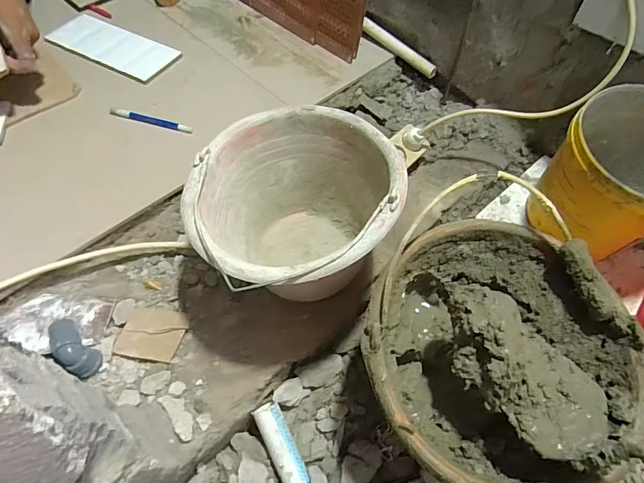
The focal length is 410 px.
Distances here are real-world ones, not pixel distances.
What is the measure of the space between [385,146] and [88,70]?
0.606m

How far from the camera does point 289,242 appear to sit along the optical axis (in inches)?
24.77

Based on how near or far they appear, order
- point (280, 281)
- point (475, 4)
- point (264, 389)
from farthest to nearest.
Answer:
point (475, 4), point (264, 389), point (280, 281)

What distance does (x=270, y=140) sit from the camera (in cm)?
56.0

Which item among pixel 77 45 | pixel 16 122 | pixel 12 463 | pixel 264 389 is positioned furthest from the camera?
pixel 77 45

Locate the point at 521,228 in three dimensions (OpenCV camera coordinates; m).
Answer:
(0.235, -0.015, 0.468)

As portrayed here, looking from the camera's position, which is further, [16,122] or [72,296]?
[16,122]

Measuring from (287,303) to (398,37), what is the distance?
0.580 metres

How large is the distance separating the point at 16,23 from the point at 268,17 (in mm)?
446

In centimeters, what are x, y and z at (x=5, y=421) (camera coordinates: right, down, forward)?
(-15.6, 8.9, 21.4)

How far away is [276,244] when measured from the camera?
628 mm

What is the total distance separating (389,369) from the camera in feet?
1.326

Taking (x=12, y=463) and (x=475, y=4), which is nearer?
(x=12, y=463)

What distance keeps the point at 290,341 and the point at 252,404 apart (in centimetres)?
8.7

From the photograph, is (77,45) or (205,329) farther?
(77,45)

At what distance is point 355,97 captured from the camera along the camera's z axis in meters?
0.769

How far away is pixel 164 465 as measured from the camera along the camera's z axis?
1.415 feet

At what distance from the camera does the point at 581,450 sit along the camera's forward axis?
312 millimetres

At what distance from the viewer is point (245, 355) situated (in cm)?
52.6

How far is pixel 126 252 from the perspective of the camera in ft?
2.000

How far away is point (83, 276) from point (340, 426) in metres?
0.409

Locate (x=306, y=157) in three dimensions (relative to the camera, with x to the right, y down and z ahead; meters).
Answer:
(-0.020, -0.118, 0.583)

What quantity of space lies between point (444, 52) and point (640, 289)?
20.55 inches
